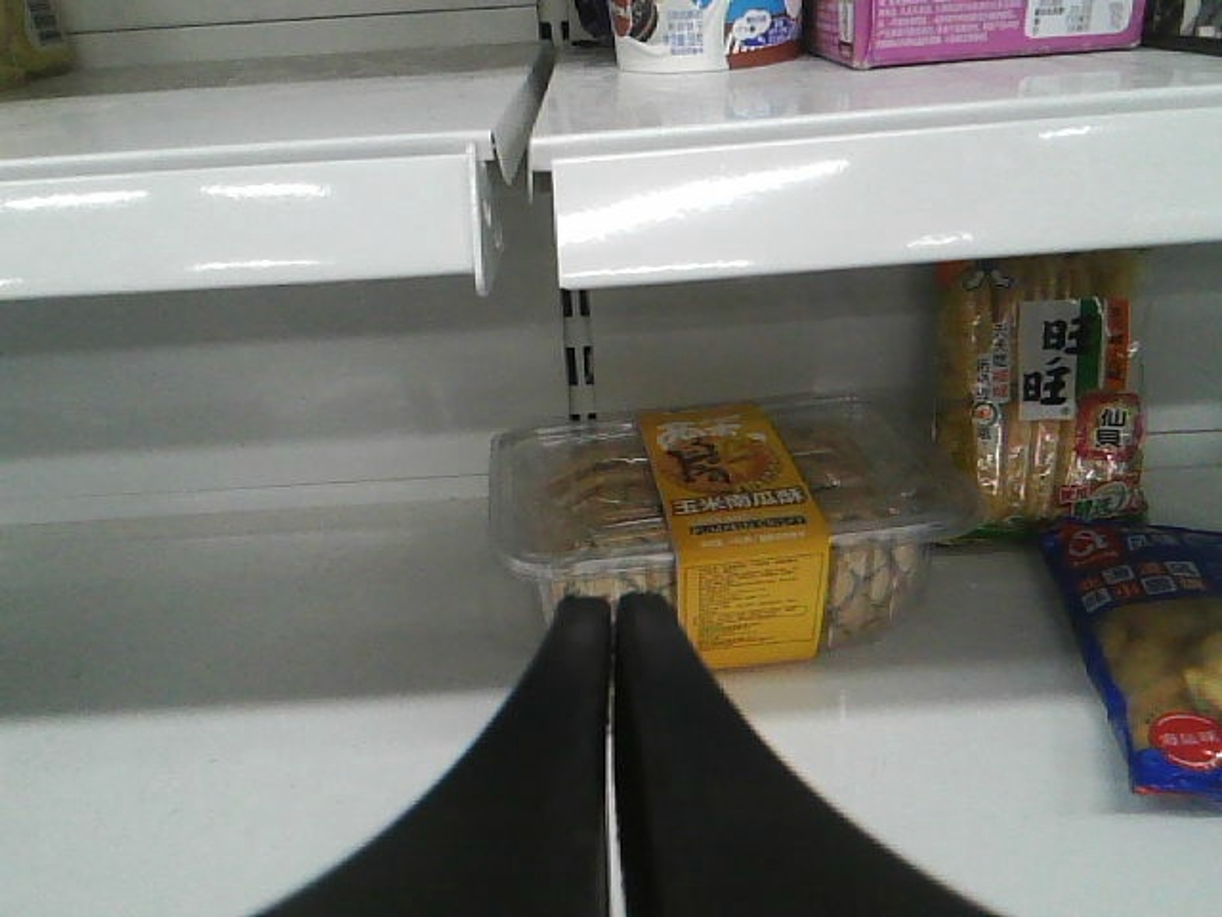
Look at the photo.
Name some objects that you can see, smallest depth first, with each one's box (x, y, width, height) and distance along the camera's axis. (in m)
1. blue snack bag: [1041, 522, 181, 280], 0.464 m
2. clear plastic cookie container: [489, 395, 491, 253], 0.476 m
3. yellow snack bag: [0, 0, 73, 76], 0.486 m
4. rice cracker package: [938, 252, 208, 281], 0.551 m

